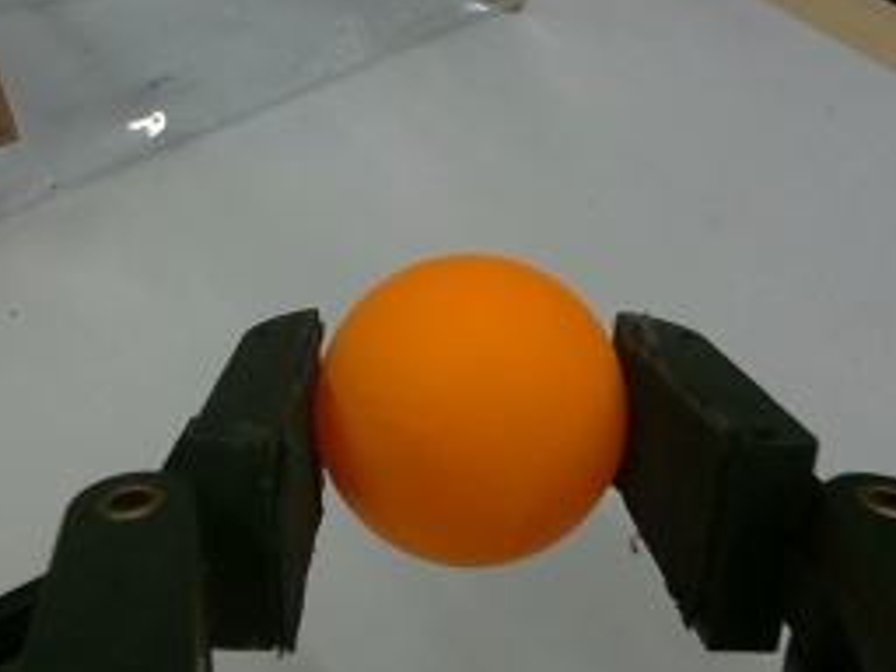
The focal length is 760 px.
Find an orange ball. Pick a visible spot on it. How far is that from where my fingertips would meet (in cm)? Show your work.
Where the fingertips would meet: at (465, 372), depth ≈ 11.2 cm
Orange ball: at (470, 407), depth ≈ 7.0 cm
Forward = object depth - fingertip depth = 7.0 - 11.2 = -4.2 cm
Right of the fingertips ≈ -0.3 cm
Down from the fingertips ≈ 0.1 cm
Total distance = sqrt(forward^2 + right^2 + down^2) = sqrt((-4.2)^2 + (-0.3)^2 + 0.1^2) = 4.2 cm
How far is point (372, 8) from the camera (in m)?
0.333
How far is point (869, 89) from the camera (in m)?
0.321
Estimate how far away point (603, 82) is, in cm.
31.1
